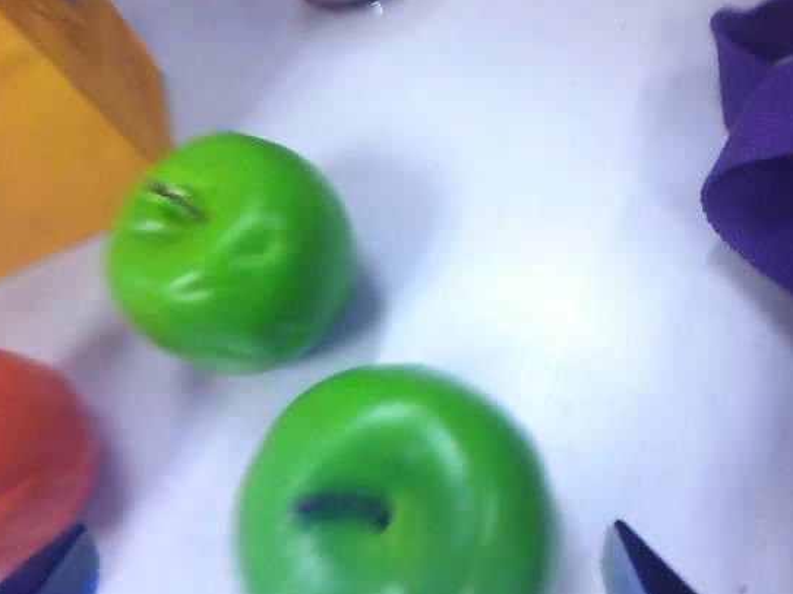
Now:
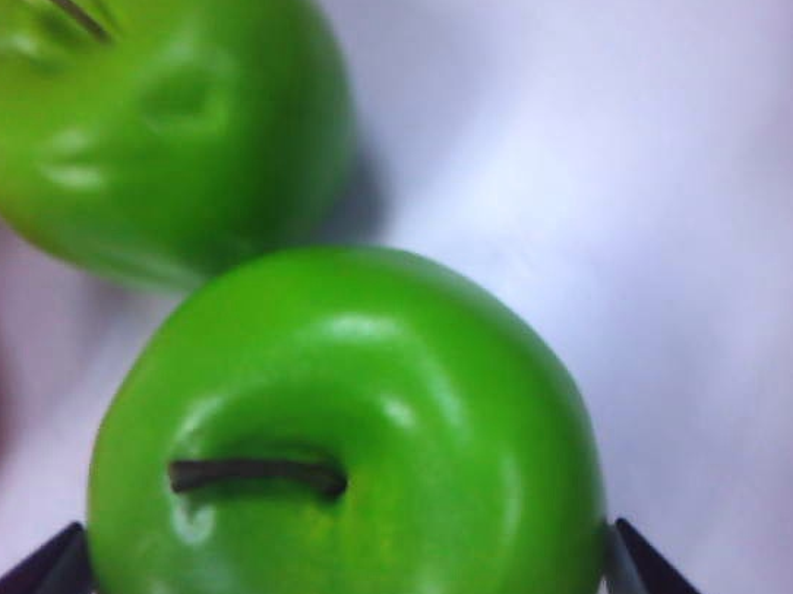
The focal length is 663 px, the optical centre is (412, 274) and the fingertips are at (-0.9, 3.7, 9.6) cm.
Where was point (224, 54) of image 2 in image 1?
[275, 216]
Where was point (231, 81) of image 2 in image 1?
[281, 230]
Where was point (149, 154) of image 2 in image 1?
[236, 278]
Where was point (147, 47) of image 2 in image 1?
[230, 218]
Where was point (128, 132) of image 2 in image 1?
[222, 267]
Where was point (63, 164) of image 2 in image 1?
[184, 291]
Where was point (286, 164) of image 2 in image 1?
[316, 275]
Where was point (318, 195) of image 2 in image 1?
[337, 294]
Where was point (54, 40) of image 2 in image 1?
[173, 221]
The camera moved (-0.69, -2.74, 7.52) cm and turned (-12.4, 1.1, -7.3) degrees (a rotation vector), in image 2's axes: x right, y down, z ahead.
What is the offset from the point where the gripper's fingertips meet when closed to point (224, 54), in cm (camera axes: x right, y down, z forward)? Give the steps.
Match in image 1: (275, 216)
Lens distortion: small
Without the rotation = (275, 216) rotated by (12.4, -1.1, 7.3) degrees = (273, 47)
Parallax in x = 273 - 224 = 49 px
Pixels from centre = 273 - 412 = -139 px
Depth = (focal length * move right - pixels from centre * move ahead) / parallax = (663 * (-0.69) - (-139) * 7.52) / 49 = (-457.47 - (-1045.28)) / 49 = 587.81 / 49 = 12.0 cm
Right of the camera = (x - centre x) * depth / focal length = (224 - 412) * 12.0 / 663 = -3.4 cm
Down from the camera = (y - centre y) * depth / focal length = (54 - 274) * 12.0 / 663 = -4.0 cm
Offset = (right, down, depth) - fingertips = (-3.4, -4.0, 12.0) - (-0.9, 3.7, 9.6) = (-2.5, -7.7, 2.4) cm
Would closing now pinch that exact spot? no
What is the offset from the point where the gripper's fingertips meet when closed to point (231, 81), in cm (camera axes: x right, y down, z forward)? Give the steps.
Match in image 1: (281, 230)
Lens distortion: small
Without the rotation = (281, 230) rotated by (12.4, -1.1, 7.3) degrees = (278, 63)
Parallax in x = 278 - 231 = 47 px
Pixels from centre = 278 - 412 = -134 px
Depth = (focal length * move right - pixels from centre * move ahead) / parallax = (663 * (-0.69) - (-134) * 7.52) / 47 = (-457.47 - (-1007.68)) / 47 = 550.21 / 47 = 11.7 cm
Right of the camera = (x - centre x) * depth / focal length = (231 - 412) * 11.7 / 663 = -3.2 cm
Down from the camera = (y - centre y) * depth / focal length = (81 - 274) * 11.7 / 663 = -3.4 cm
Offset = (right, down, depth) - fingertips = (-3.2, -3.4, 11.7) - (-0.9, 3.7, 9.6) = (-2.3, -7.1, 2.1) cm
Would closing now pinch that exact spot? no
